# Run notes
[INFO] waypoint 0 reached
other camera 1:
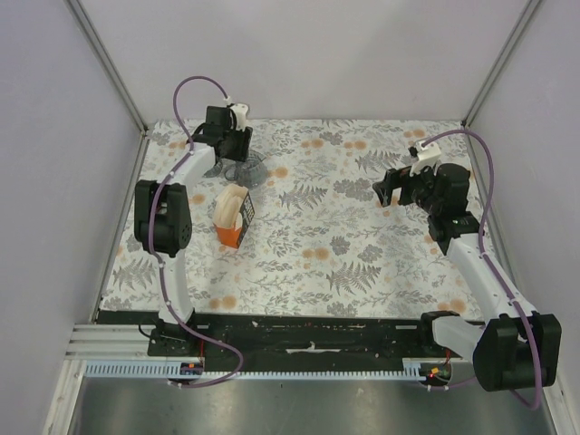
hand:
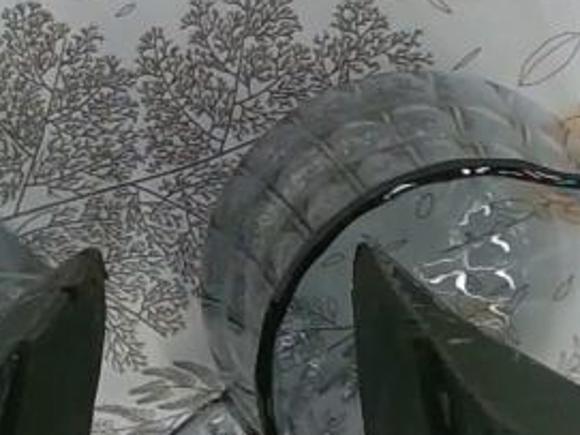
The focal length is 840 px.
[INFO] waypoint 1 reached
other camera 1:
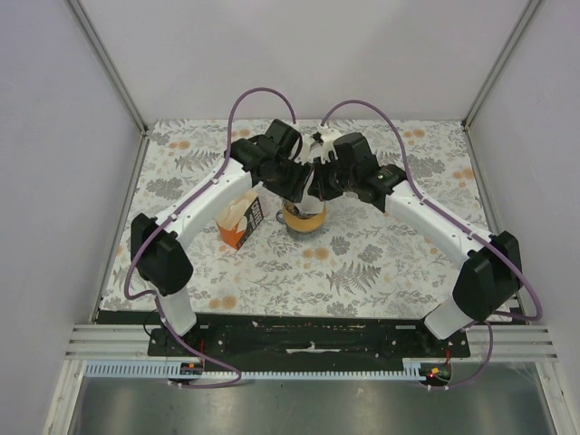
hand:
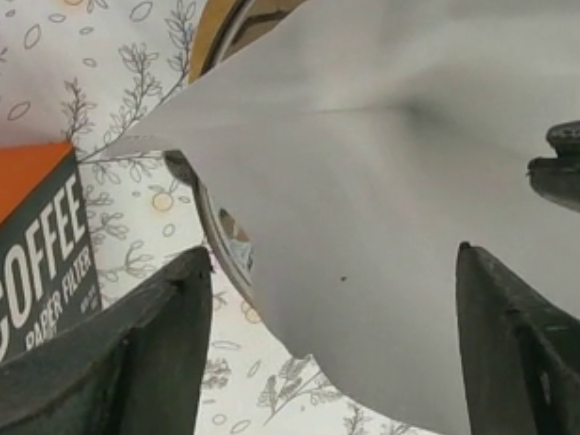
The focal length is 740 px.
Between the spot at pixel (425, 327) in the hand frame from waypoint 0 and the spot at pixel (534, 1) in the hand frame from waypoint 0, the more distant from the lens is the spot at pixel (534, 1) in the hand frame from waypoint 0.
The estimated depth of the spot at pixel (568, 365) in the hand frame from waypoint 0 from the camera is 0.24 metres.
